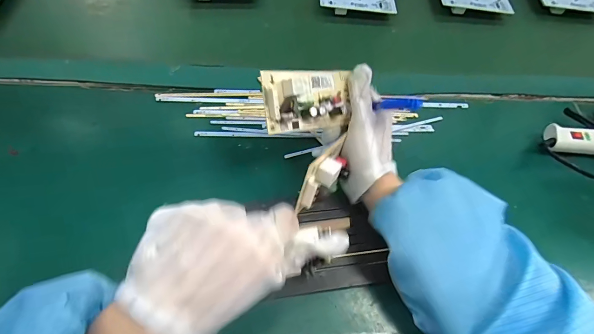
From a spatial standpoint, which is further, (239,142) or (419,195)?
(239,142)

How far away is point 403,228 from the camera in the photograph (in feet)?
0.930

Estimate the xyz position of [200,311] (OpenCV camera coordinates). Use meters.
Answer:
(-0.053, 0.081, 0.184)

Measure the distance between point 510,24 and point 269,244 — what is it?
58.7cm

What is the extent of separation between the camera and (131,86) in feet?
1.432

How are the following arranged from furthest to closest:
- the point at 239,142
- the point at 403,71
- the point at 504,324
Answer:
the point at 403,71 → the point at 239,142 → the point at 504,324

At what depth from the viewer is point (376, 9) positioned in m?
0.520

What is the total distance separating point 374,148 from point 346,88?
0.071m

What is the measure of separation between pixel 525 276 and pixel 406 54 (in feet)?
1.576

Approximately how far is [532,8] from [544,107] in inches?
8.42

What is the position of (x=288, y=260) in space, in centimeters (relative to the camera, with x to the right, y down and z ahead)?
(-0.5, 6.1, 21.6)

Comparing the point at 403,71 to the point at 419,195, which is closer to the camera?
the point at 419,195

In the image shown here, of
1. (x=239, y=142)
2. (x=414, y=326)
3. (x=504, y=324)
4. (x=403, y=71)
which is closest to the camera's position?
(x=504, y=324)

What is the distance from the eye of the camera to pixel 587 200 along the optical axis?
0.392m

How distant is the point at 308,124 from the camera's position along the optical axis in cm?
31.6

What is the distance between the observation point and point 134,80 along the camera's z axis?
1.444ft

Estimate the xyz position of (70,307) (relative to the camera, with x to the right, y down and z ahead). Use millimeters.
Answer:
(-118, 73, 173)

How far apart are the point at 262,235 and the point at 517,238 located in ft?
0.760

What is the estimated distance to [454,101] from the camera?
0.456 metres

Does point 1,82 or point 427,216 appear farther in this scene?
point 1,82

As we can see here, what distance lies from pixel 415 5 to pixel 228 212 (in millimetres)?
553

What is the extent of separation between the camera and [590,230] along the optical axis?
0.390m

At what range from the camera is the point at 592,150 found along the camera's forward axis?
0.409m
